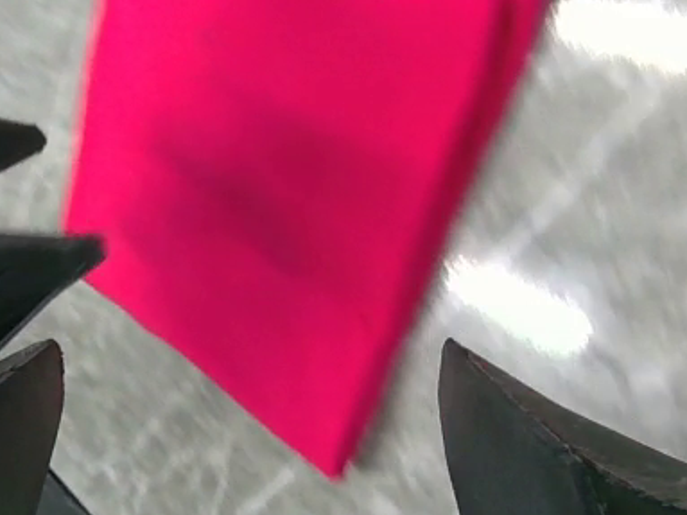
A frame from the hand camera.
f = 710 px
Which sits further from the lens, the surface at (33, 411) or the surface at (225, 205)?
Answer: The surface at (225, 205)
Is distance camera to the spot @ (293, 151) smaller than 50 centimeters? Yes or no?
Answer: Yes
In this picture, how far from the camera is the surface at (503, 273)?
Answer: 28.8 centimeters
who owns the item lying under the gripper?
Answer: Can't tell who owns it from a photo.
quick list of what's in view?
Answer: pinkish-red cloth, shiny grey marbled surface, dark gripper parts
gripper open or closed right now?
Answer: It looks open, with a wide gap between the jaws at the bottom of the frame.
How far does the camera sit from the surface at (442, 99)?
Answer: 27.7 centimeters
